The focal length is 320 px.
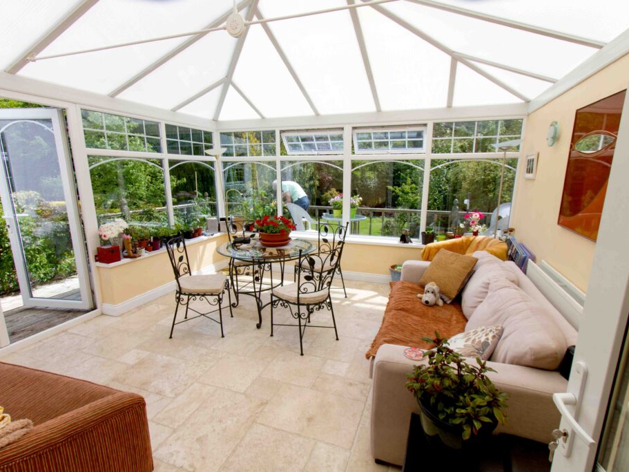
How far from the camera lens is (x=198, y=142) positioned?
16.2ft

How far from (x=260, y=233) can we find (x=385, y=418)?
2.29 m

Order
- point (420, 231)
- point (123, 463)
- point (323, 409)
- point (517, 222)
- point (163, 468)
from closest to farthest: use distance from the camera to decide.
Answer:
point (123, 463) → point (163, 468) → point (323, 409) → point (517, 222) → point (420, 231)

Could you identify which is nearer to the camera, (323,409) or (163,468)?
(163,468)

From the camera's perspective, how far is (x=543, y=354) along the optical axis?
1.46 meters

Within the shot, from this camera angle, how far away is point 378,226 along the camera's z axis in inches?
188

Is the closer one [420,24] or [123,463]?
[123,463]

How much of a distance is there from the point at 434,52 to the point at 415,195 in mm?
1879

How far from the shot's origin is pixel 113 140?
145 inches

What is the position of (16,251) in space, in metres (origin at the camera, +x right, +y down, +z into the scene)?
(-3.28, 0.17, 3.49)

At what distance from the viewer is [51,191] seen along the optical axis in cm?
338

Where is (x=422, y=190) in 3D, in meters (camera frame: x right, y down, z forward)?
(1.51, -0.63, 4.38)

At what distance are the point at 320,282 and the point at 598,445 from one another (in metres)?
2.46

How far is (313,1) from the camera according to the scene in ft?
8.78

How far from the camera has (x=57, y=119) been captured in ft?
10.5

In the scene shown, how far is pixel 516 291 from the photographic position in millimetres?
2143

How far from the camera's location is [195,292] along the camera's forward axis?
3.05 metres

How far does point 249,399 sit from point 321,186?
3378 mm

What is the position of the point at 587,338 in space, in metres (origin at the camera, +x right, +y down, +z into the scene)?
(0.66, 0.25, 0.76)

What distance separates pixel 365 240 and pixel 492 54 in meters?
2.65

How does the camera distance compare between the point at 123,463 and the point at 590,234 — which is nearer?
the point at 123,463

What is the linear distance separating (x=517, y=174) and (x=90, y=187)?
493cm

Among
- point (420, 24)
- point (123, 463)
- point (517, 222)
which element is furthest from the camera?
point (517, 222)
